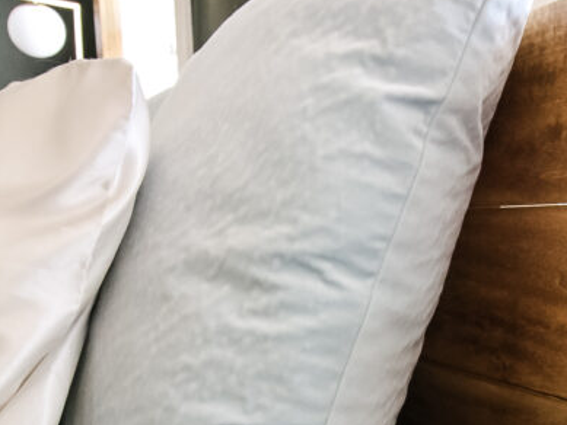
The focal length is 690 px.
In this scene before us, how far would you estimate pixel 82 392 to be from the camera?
514 millimetres

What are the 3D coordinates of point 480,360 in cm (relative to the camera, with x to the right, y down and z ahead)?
(17, 13, 57)

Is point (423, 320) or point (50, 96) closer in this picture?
point (423, 320)

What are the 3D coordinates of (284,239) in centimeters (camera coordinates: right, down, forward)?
(0, 2, 44)

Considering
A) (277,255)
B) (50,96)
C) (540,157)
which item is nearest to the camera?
(277,255)

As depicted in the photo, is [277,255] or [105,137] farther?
[105,137]

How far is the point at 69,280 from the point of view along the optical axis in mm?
500

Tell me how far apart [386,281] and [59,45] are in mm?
3249

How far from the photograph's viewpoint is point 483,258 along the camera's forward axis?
0.58m

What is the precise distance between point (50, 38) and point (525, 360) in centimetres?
322

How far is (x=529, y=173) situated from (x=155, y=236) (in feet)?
0.94

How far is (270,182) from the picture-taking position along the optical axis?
0.46 m

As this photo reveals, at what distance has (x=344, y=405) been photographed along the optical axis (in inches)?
17.8

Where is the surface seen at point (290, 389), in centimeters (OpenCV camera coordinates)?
(1, 11, 44)

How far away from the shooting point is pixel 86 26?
4.20 metres

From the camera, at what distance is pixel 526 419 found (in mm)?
509

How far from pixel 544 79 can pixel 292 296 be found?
26 cm

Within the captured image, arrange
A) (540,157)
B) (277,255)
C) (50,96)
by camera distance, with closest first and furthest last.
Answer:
(277,255) → (540,157) → (50,96)

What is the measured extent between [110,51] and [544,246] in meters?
2.43

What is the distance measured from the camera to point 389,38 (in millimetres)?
462

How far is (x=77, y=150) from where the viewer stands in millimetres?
531

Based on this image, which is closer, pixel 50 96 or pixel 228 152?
pixel 228 152

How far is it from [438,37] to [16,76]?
4.00 metres
